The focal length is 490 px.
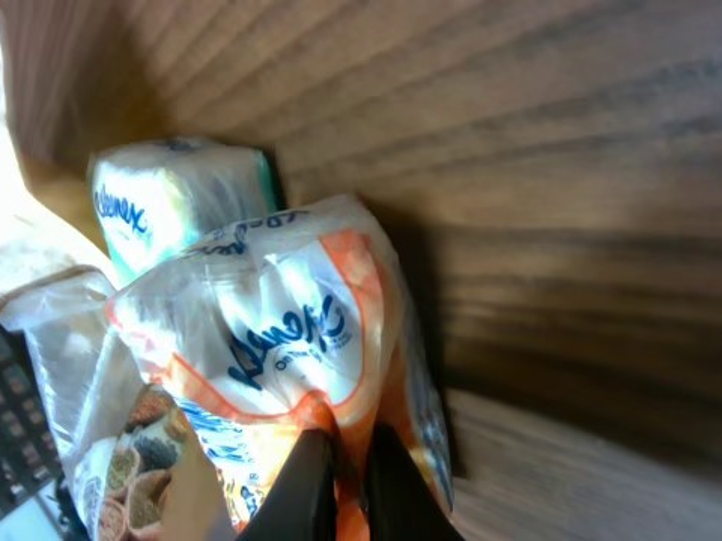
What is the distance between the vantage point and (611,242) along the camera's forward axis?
0.214 ft

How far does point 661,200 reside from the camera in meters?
0.059

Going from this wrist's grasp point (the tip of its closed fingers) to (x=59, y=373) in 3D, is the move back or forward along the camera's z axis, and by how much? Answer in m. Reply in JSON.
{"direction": "forward", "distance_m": 0.086}

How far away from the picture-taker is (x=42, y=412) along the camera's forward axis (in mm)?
477

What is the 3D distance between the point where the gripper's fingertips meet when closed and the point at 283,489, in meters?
0.031

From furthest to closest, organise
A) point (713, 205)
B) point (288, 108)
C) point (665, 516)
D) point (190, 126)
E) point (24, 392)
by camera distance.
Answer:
1. point (24, 392)
2. point (190, 126)
3. point (288, 108)
4. point (665, 516)
5. point (713, 205)

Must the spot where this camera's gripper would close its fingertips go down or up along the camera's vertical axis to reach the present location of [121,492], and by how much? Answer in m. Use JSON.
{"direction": "down", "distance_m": 0.026}

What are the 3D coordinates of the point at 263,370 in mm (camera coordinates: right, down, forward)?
(-16, 17, 82)

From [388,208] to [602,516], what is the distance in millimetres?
68

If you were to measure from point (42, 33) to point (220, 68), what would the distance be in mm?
117

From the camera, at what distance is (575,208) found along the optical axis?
0.219 ft

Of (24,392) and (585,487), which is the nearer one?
(585,487)

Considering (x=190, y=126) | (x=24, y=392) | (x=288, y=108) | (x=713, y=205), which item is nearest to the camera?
(x=713, y=205)

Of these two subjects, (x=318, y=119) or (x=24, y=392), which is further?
(x=24, y=392)

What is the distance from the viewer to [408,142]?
8.2 centimetres

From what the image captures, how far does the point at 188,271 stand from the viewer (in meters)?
0.084

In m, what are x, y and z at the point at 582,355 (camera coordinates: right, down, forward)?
(0.035, 0.013, 0.076)

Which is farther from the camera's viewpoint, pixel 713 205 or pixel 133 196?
pixel 133 196

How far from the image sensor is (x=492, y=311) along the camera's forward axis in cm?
8.5

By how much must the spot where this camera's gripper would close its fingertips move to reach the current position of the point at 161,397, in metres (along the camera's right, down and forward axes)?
(-0.061, 0.004, 0.054)

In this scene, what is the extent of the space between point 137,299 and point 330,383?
3.6 cm

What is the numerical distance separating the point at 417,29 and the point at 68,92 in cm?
16.7

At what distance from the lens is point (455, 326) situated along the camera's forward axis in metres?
0.092

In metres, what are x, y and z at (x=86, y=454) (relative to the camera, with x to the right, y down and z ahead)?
(-0.089, 0.060, 0.159)

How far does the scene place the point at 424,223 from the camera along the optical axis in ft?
0.286

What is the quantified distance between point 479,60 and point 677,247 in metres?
0.036

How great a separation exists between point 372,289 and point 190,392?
3.6 cm
